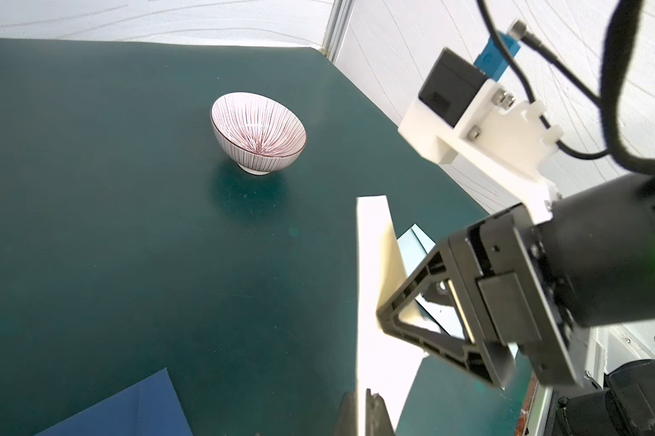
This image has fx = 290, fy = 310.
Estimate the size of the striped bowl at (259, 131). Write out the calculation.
Real size ≈ 11.3 cm
Edges: (221, 96), (290, 163)
Size in the image = sqrt((290 - 221)^2 + (163 - 96)^2) = 96 px
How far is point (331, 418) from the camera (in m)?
0.26
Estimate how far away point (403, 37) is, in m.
0.60
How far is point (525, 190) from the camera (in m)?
0.12
